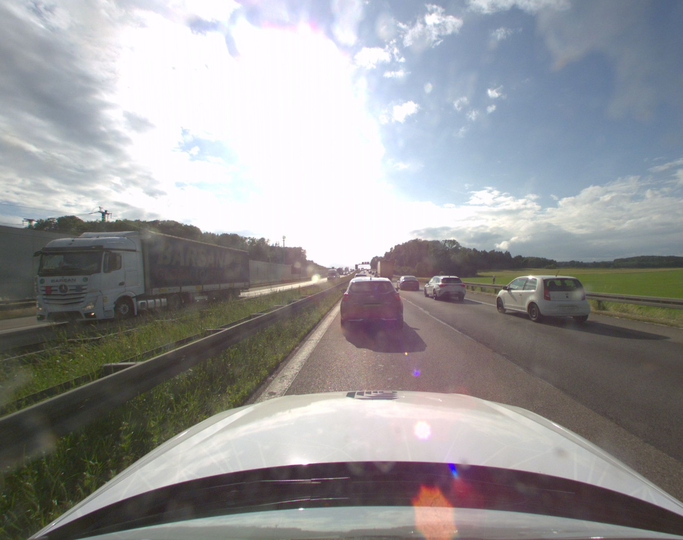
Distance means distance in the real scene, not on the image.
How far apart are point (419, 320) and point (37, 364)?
8596mm

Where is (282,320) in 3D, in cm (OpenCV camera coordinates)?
(-155, 134, 855)

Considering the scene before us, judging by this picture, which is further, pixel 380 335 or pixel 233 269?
pixel 233 269

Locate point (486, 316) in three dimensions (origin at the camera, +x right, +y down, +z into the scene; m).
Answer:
(5.26, 1.64, 10.82)

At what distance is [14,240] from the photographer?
24.4 m

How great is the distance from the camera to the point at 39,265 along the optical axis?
2605cm

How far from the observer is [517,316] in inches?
411

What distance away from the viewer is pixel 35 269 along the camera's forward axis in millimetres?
25740

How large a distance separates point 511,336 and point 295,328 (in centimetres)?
539

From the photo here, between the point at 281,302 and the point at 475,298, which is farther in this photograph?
the point at 475,298

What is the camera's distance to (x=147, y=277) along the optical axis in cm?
1570

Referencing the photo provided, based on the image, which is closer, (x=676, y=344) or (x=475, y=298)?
(x=676, y=344)

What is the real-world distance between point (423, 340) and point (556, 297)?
494cm

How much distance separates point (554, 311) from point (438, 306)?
5.88m

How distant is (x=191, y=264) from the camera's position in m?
19.6

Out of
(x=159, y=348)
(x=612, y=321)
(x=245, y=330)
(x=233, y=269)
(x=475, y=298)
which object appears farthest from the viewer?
(x=233, y=269)

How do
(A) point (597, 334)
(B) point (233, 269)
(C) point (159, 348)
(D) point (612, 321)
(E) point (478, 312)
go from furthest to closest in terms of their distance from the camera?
(B) point (233, 269) > (E) point (478, 312) > (D) point (612, 321) > (A) point (597, 334) > (C) point (159, 348)

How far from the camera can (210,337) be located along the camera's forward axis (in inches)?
170

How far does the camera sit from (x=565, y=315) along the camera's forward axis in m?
8.69

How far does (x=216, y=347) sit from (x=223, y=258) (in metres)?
20.7

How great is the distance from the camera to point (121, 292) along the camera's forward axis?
47.6 ft

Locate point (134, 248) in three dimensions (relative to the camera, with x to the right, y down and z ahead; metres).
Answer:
(-9.36, -0.98, 15.10)

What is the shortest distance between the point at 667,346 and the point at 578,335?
5.01 feet
